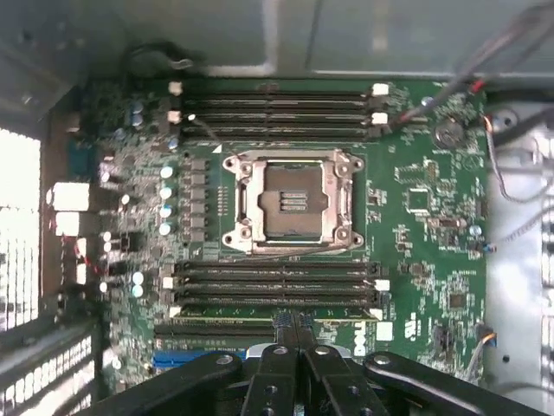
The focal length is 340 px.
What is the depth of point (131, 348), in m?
0.25
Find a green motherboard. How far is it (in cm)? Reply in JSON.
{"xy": [273, 198], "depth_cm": 25.0}
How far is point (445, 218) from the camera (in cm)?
25.0
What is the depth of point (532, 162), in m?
0.27
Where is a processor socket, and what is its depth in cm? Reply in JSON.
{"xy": [293, 194], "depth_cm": 25.2}
